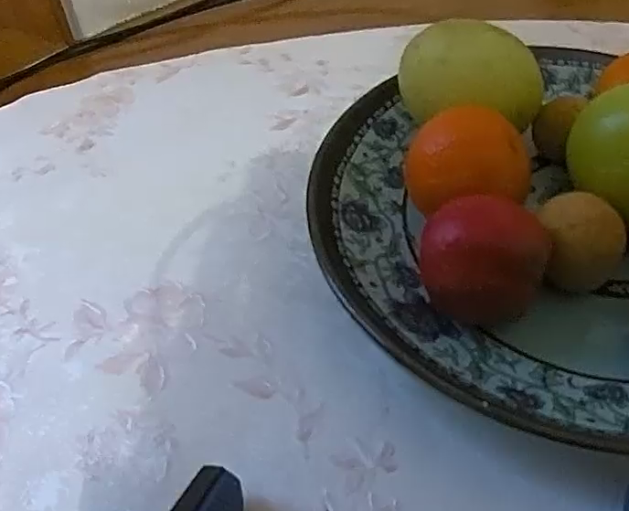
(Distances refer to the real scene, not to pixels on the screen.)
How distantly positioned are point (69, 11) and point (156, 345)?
13.59 inches

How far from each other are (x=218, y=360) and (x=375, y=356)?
0.042 m

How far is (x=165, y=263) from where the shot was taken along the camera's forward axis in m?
0.175

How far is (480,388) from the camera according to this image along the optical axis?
112 mm

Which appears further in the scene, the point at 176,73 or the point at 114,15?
the point at 114,15

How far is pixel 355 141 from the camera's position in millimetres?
179

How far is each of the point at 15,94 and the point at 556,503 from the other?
40.3 centimetres

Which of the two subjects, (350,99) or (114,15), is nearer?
(350,99)

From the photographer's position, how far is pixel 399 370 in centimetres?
13.3

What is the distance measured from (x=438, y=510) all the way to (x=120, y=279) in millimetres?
120

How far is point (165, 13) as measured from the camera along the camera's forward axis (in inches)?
15.50

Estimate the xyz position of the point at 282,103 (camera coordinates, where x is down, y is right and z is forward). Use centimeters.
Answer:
(-6.5, -1.5, 23.5)

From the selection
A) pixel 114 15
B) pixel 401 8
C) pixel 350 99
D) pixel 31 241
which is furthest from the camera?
pixel 114 15

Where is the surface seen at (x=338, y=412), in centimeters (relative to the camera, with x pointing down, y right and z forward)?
(3.7, 0.5, 12.8)

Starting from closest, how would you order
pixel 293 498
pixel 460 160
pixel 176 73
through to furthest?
pixel 293 498 < pixel 460 160 < pixel 176 73

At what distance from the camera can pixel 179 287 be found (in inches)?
6.54

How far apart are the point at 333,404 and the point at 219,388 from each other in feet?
0.098

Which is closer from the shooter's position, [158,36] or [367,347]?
[367,347]

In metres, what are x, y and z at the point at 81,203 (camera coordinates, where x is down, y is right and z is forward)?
(-0.022, -0.093, 0.209)

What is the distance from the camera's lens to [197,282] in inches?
6.56

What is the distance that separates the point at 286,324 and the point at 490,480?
6.7cm

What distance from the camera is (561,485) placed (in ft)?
0.342

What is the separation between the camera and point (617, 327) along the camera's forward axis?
125 mm
